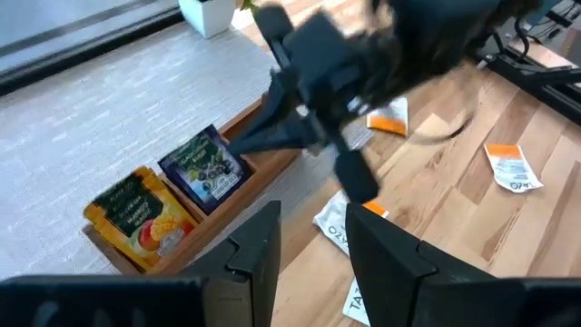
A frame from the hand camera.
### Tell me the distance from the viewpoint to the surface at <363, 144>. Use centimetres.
43.4

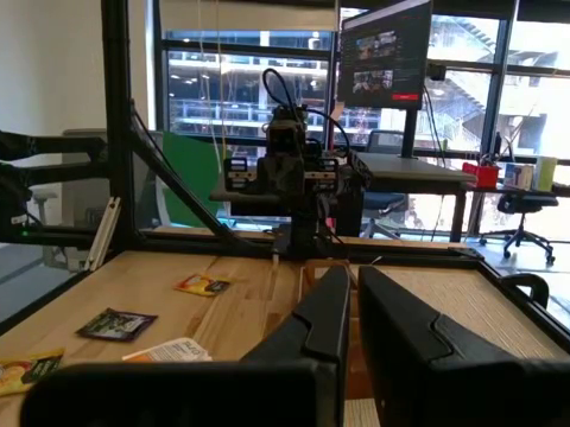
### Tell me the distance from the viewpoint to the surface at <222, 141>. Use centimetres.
351.6

